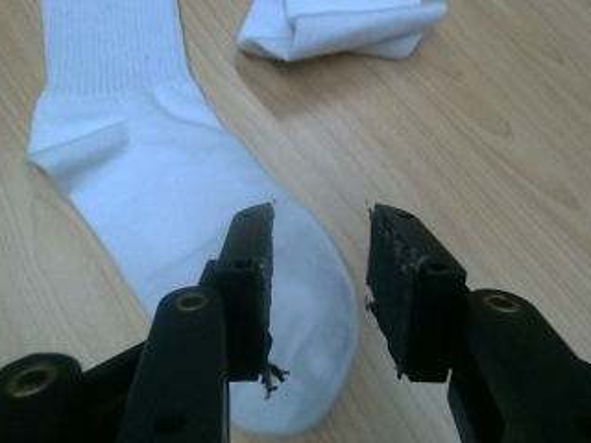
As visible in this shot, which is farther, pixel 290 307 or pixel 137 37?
pixel 137 37

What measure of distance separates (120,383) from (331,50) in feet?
0.624

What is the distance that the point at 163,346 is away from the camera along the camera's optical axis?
61mm

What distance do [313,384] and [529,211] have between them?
140 millimetres

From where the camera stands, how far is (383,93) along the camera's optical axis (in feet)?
0.723

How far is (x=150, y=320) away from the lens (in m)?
0.171

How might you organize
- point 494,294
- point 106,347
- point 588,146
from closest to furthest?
1. point 494,294
2. point 106,347
3. point 588,146

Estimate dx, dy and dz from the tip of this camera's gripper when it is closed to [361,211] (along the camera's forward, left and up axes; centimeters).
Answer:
(8.5, -2.7, 1.1)

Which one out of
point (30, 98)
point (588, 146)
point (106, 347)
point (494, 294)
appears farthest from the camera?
point (588, 146)

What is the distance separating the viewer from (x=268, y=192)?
19.2cm

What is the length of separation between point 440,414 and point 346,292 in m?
0.065

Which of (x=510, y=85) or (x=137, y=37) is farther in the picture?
(x=510, y=85)

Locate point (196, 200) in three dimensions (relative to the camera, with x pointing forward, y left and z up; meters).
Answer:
(0.186, 0.046, 0.010)

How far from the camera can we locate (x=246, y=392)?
165 millimetres

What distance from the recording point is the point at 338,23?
0.198 metres

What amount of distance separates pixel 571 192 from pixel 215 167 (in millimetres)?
186

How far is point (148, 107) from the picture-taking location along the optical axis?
0.645ft

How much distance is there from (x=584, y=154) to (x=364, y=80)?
0.416 ft

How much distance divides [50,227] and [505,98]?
0.245 meters

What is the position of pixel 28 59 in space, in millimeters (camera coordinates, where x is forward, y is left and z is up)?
(202, 139, 84)

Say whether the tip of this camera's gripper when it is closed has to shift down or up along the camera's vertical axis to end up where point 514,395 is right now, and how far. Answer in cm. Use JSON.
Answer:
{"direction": "down", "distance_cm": 1.6}

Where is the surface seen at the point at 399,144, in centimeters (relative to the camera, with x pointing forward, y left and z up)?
(21.2, -5.4, 4.0)

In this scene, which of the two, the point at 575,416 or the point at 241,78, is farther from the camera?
the point at 241,78

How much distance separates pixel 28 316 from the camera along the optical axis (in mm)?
166

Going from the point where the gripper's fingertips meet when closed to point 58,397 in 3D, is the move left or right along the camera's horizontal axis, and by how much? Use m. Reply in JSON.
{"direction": "left", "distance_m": 0.037}

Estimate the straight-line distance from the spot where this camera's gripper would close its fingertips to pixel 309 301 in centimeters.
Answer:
7.4

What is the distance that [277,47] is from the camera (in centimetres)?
20.6
